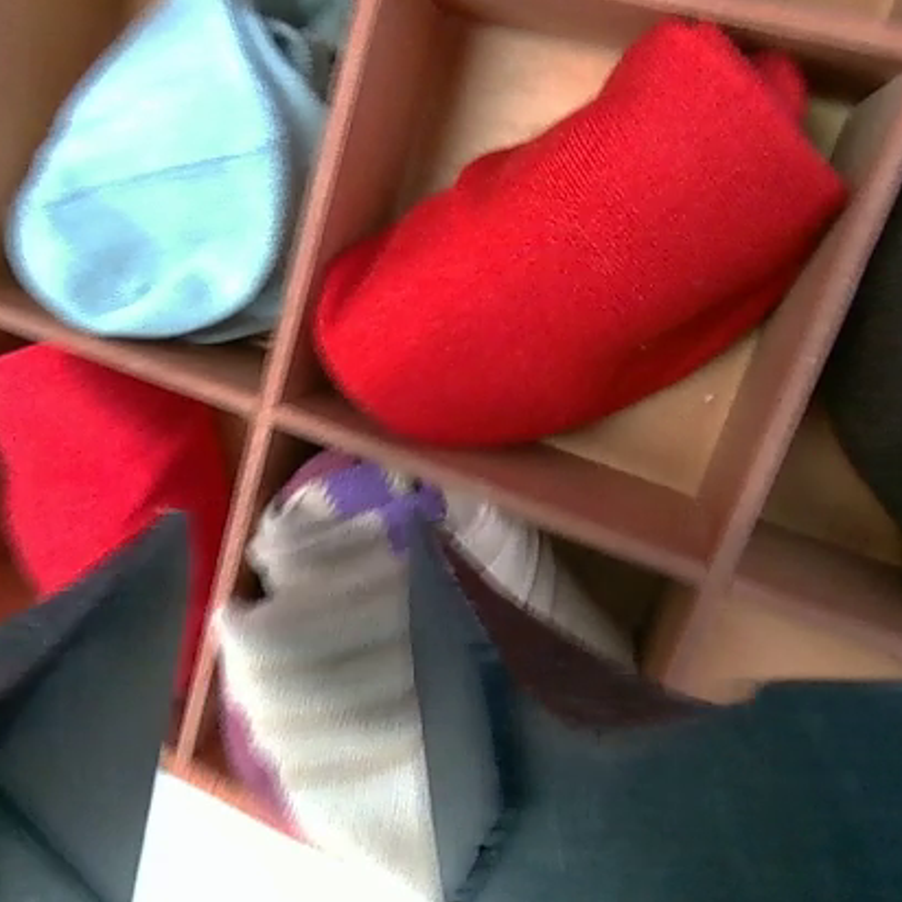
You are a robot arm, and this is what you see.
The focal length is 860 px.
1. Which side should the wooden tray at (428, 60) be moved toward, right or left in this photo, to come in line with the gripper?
left
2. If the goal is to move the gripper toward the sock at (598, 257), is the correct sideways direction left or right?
right
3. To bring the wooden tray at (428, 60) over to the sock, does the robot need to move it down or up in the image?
down
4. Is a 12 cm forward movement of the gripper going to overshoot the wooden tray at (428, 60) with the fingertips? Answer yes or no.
Yes.
